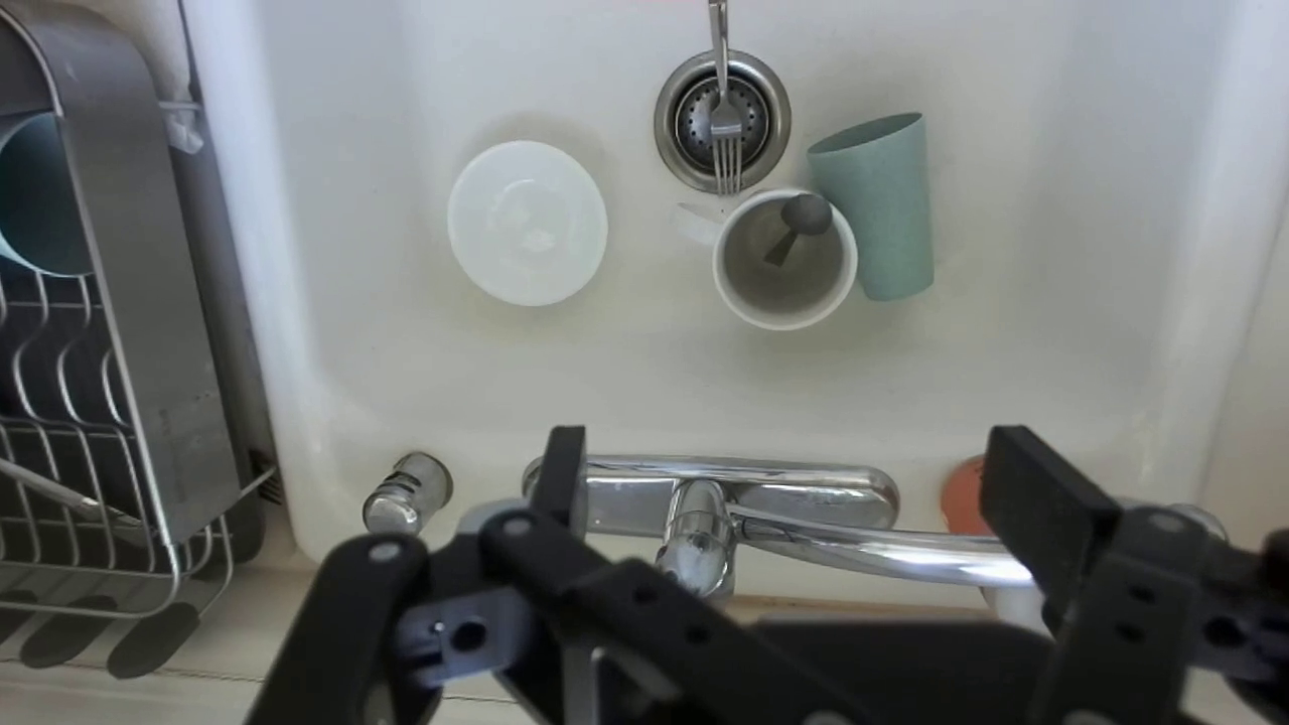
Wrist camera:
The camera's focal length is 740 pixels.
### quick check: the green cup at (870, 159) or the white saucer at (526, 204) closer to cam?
Should be the green cup.

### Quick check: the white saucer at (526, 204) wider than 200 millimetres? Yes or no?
No

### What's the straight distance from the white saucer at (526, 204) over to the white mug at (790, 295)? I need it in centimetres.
They're about 23.8 centimetres apart.

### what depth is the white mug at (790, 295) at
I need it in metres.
Depth: 0.574 metres.

